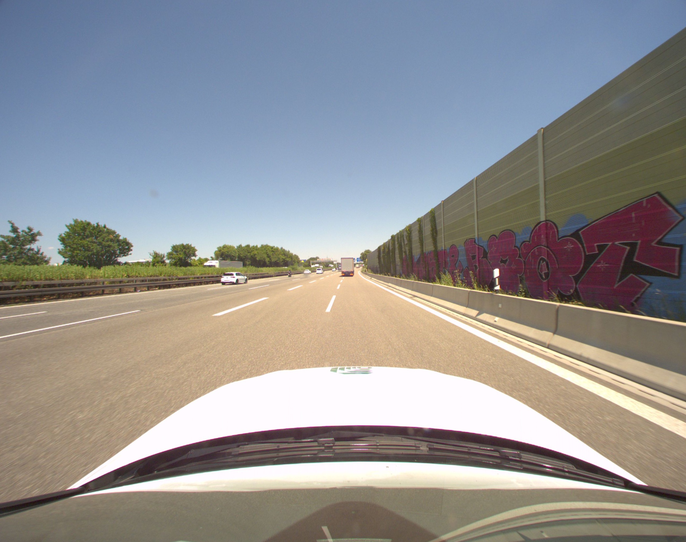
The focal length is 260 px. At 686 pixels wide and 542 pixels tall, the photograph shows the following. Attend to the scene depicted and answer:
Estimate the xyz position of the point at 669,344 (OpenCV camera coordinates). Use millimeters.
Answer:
(4005, 919, 3190)

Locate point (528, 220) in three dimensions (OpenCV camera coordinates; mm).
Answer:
(5845, -1580, 8321)

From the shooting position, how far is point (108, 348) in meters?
5.32

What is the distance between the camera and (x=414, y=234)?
2244 centimetres

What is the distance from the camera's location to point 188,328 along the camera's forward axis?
23.2 ft

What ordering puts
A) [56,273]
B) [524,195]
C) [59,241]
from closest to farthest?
1. [524,195]
2. [56,273]
3. [59,241]

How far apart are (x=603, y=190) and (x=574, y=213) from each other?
0.86 metres

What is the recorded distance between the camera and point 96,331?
23.0 feet

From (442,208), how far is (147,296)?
66.1 feet

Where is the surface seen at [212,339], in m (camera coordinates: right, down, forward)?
(-3.09, 1.58, 5.88)

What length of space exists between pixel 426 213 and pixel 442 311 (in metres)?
11.1

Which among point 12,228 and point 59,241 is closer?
point 12,228

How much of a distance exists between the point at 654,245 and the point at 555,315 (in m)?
2.36

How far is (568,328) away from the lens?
4652 millimetres

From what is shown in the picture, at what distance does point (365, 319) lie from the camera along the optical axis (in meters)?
7.86

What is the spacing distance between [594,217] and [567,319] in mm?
3183

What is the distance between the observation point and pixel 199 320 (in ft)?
27.4

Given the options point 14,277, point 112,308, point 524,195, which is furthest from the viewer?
point 14,277

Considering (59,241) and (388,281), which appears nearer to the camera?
(388,281)

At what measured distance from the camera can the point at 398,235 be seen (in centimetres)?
2888

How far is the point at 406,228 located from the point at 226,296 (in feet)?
54.3

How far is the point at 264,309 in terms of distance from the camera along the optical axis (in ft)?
34.5

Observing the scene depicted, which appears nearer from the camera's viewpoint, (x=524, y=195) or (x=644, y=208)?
(x=644, y=208)
